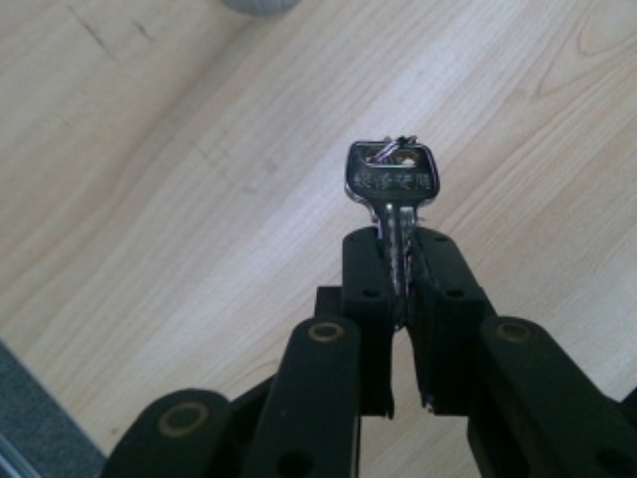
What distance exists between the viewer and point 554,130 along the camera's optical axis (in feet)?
0.643

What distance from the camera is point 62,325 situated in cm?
23.3

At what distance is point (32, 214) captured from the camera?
0.778ft

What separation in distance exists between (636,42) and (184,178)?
22.8cm

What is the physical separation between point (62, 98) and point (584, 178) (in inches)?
10.46

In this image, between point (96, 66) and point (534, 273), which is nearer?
point (534, 273)

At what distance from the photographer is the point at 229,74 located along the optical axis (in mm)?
222

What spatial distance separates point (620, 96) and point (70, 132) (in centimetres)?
27.4

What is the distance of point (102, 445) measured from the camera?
229 millimetres

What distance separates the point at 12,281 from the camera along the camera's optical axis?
0.238m

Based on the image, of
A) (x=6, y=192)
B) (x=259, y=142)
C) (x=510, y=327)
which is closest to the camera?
(x=510, y=327)

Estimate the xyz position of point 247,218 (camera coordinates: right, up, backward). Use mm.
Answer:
(-35, 10, -218)

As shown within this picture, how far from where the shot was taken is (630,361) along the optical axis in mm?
187

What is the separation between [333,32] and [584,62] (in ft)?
0.398

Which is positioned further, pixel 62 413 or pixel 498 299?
pixel 62 413

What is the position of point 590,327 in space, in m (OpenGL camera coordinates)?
(0.126, -0.041, -0.191)

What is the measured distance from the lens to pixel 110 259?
23.0 cm

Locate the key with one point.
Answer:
[391, 182]
